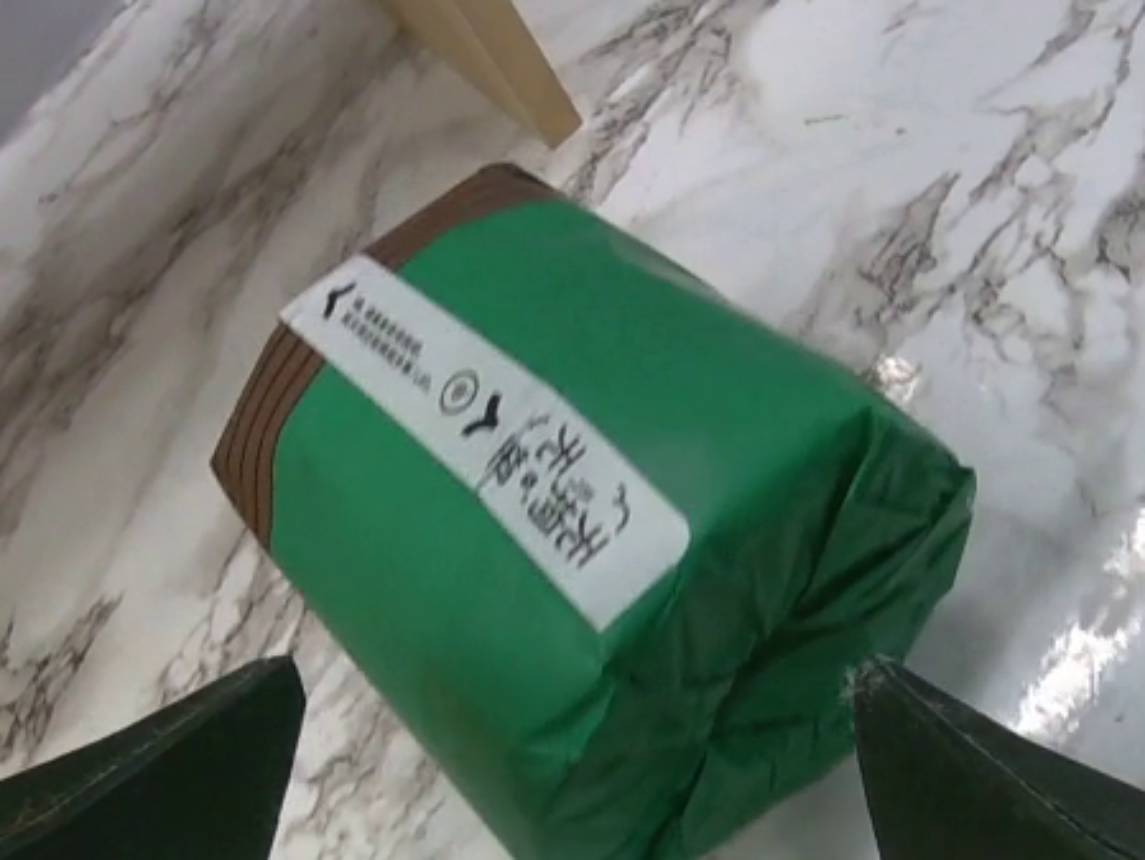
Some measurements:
[request] Let's figure out how wide the green crisp bag is. (Unit: cm) Reply in plain English.
[reply] The width across the green crisp bag works out to 9.3 cm.
[request] Sanity check: how long is the green crisp bag really in cm? Reply in plain English.
[reply] The maximum extent of the green crisp bag is roughly 14.1 cm.
[request] I want to know how far the green crisp bag is from the camera. (Unit: cm) Reply in plain English.
[reply] In camera coordinates, the green crisp bag has a depth of 14.5 cm.
